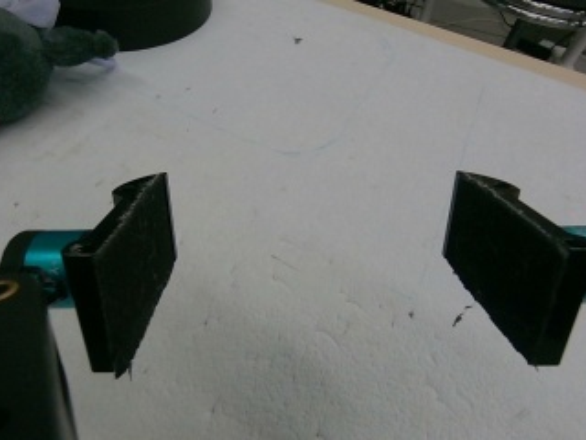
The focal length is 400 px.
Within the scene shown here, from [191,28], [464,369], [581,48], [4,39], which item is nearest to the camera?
[464,369]

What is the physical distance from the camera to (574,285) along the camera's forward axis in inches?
2.98

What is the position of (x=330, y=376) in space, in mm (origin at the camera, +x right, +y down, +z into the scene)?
(14, 59, 150)

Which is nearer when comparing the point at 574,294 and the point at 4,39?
the point at 574,294

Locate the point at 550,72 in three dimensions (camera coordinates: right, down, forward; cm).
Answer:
(20.7, -11.9, 32.7)

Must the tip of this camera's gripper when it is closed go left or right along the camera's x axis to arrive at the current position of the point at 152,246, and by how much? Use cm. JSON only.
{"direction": "left", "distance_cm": 3.9}

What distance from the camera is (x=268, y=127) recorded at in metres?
0.240

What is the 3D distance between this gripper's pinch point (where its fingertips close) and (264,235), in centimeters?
7.8

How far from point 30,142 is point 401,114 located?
0.731 ft

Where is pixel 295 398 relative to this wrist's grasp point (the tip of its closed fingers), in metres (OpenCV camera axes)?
(-0.004, 0.058, 0.032)

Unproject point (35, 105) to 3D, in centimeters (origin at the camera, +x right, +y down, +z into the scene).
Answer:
(-15.3, -6.8, 22.9)

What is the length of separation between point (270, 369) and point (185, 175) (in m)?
0.110

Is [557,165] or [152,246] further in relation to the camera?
[557,165]

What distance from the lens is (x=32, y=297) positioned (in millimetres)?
65

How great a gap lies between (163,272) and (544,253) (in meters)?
0.086

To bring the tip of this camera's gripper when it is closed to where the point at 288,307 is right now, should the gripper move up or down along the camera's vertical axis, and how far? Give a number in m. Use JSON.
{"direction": "down", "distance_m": 0.030}

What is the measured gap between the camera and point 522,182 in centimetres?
23.4

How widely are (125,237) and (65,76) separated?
225 mm

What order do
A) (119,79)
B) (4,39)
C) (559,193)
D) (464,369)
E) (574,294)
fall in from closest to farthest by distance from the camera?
(574,294)
(464,369)
(4,39)
(559,193)
(119,79)

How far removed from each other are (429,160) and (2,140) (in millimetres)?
240

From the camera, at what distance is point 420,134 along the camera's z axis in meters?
0.252

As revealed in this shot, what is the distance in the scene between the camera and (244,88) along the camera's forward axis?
0.862ft

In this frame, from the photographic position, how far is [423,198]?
21.6 cm

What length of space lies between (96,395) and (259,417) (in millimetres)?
58

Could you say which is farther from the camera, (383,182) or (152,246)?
(383,182)

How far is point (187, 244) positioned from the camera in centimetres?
18.0

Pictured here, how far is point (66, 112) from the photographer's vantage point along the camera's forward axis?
0.228 metres
